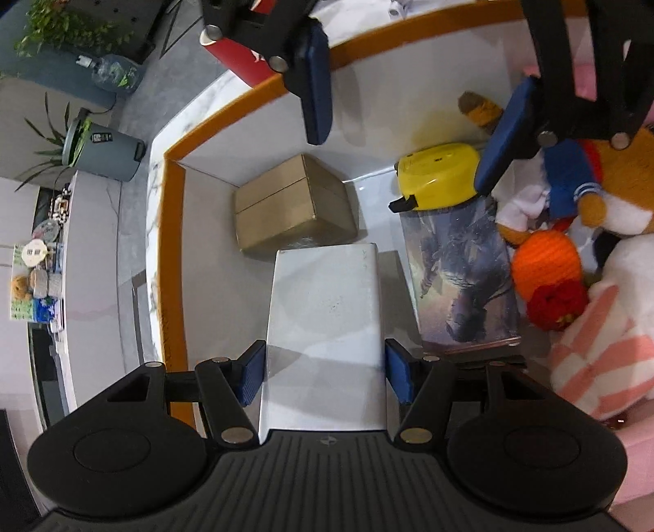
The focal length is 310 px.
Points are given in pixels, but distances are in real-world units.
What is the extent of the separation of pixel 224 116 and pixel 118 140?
1494mm

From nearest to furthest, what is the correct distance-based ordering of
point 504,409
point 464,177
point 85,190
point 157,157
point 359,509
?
1. point 359,509
2. point 504,409
3. point 464,177
4. point 157,157
5. point 85,190

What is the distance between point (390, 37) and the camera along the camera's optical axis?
3.93 inches

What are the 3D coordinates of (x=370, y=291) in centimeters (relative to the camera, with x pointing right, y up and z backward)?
(1.8, -0.7, -13.6)

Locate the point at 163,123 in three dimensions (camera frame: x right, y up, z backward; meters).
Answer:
(-0.798, 0.727, -1.165)

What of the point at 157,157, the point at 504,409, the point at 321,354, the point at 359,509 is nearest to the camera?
the point at 359,509

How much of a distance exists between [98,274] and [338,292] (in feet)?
4.868

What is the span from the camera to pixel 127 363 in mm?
1128

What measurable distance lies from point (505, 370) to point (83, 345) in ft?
4.861

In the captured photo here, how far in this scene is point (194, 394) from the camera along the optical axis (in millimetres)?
87

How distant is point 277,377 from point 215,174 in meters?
0.135

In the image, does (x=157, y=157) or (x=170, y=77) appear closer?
(x=157, y=157)

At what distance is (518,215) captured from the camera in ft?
0.461

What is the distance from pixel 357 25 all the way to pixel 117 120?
2246 mm

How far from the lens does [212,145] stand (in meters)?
0.159

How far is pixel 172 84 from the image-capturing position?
47.72 inches

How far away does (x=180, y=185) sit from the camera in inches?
6.36

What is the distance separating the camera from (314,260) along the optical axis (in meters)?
0.146

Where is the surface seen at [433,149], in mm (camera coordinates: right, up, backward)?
(63, 77, -167)

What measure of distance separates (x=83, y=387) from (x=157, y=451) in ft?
4.657

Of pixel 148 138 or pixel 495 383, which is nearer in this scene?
pixel 495 383

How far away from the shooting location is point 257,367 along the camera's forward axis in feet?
0.397

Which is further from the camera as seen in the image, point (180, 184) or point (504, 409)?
point (180, 184)
